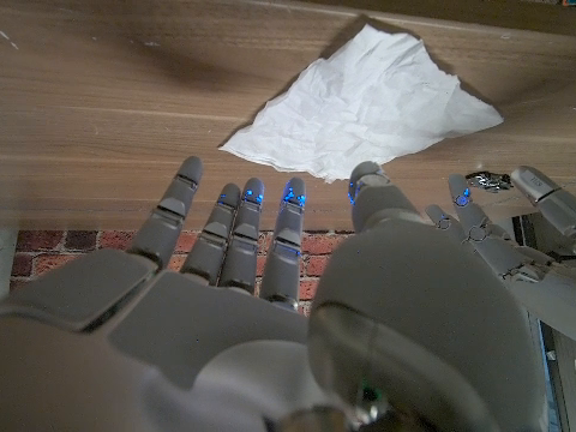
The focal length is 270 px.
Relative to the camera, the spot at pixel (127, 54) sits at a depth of 0.164m.
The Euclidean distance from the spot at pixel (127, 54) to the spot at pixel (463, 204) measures 0.305m.
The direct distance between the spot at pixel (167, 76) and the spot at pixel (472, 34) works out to 0.197m.
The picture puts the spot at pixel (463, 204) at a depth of 0.276m.
